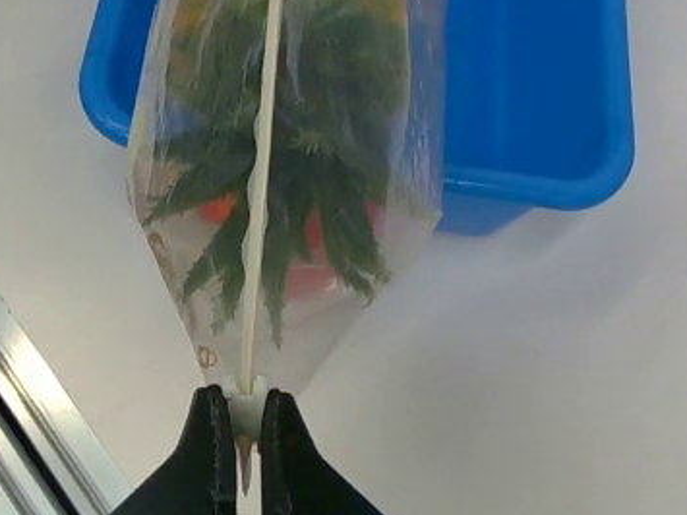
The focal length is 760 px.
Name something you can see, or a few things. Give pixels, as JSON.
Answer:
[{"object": "zipper", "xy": [266, 124]}]

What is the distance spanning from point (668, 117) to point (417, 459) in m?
0.332

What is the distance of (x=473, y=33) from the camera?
1.987 ft

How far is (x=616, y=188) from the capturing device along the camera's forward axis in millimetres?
434

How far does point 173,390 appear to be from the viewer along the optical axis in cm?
47.5

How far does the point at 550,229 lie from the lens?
22.04 inches

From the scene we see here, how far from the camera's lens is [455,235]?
1.792ft

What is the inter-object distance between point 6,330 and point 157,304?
99 millimetres

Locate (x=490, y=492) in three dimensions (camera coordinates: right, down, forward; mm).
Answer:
(93, 150, 484)

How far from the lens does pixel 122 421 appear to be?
0.463 metres

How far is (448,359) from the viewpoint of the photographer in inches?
20.17

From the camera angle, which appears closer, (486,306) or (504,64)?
(486,306)

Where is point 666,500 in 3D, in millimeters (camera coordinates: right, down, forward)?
(207, 157, 501)

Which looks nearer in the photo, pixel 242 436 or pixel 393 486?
pixel 242 436

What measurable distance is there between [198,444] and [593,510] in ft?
1.456

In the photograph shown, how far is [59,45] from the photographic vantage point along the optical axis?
55.2cm

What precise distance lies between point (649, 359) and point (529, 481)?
12.3 centimetres

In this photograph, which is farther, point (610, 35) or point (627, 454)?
point (627, 454)
